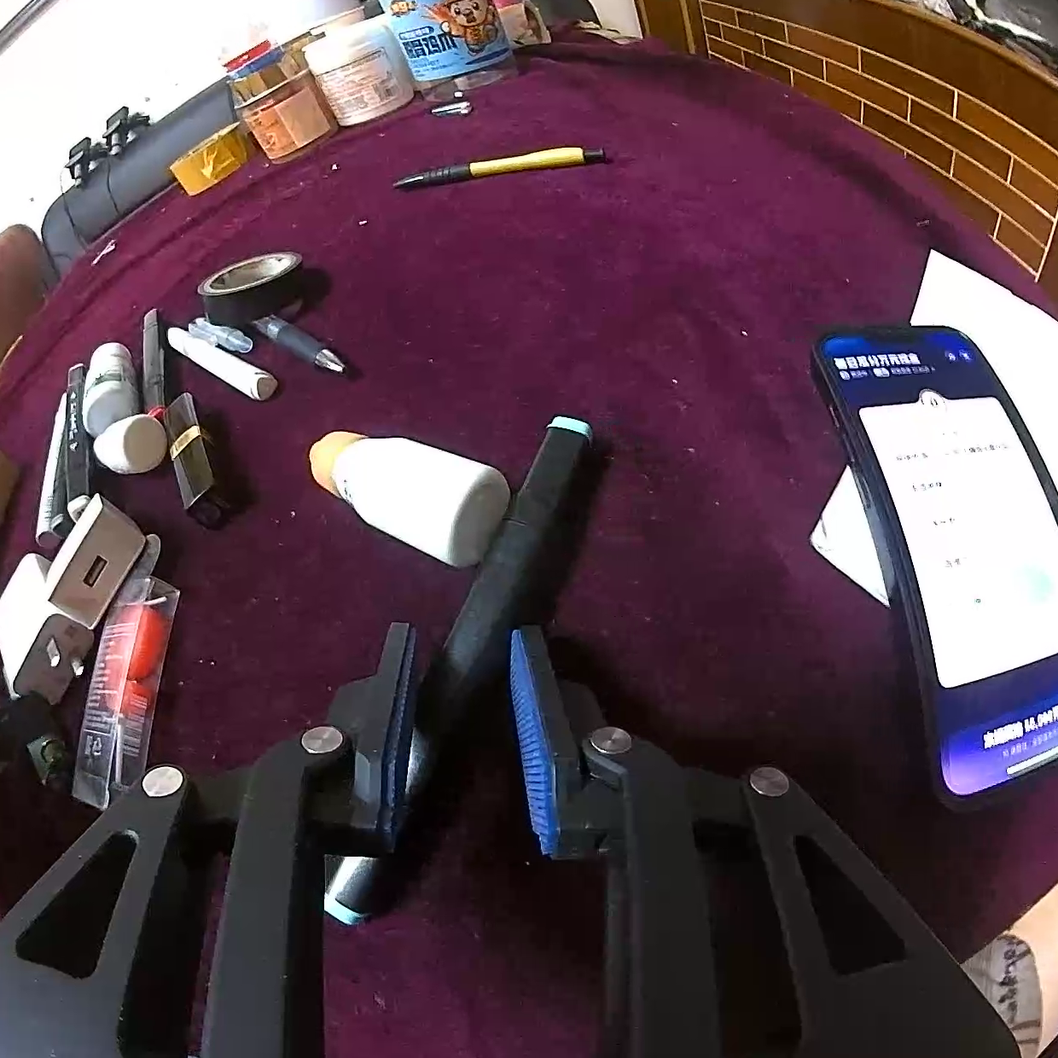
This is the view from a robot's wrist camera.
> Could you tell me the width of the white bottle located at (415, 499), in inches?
around 1 inch
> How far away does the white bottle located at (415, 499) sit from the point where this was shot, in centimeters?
around 13 centimeters
